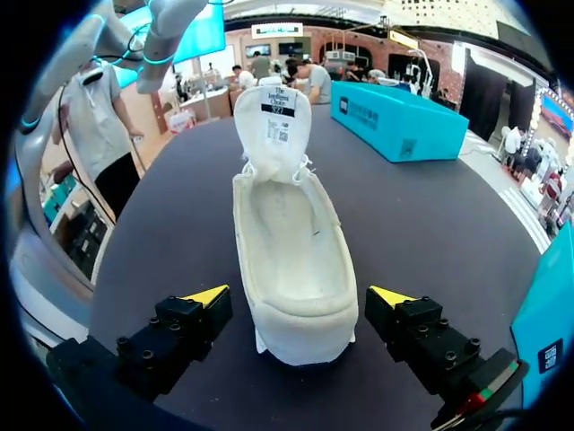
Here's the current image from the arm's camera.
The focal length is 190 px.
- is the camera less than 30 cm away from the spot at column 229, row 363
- yep
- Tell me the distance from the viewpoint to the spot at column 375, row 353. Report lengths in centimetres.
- 14.0 cm
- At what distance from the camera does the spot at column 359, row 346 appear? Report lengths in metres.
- 0.147 m
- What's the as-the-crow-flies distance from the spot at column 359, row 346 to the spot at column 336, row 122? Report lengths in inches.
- 24.2 in
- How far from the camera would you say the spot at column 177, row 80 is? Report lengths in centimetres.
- 262.0 cm
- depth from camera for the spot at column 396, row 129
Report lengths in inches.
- 12.8 in
